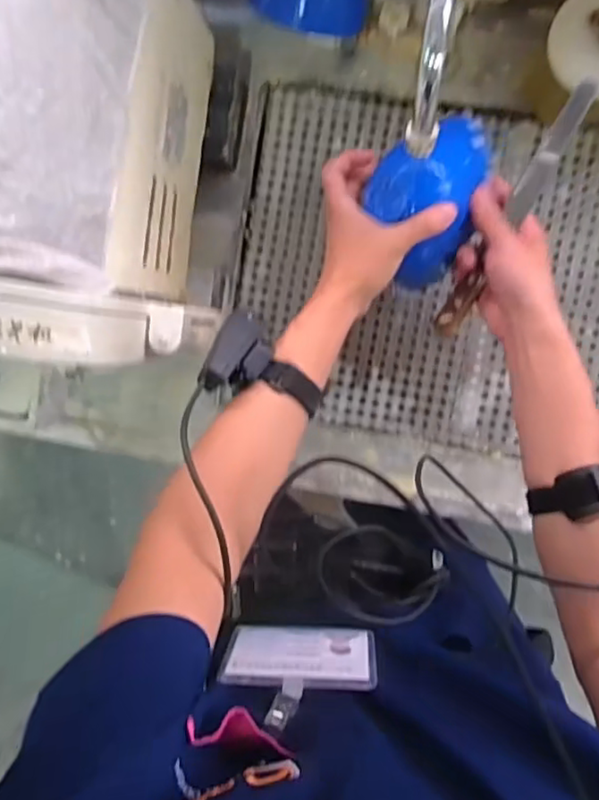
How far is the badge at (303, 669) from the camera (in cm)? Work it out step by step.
Edges: (217, 677), (377, 681)
True span ≈ 10.7 cm
Span in the image = √((377 - 217)² + (681 - 677)²) = 160 px
Focal length ≈ 620 px
Distance from the camera = focal length · true span / span in the image = 620 · 10.7 / 160 = 41.5 cm
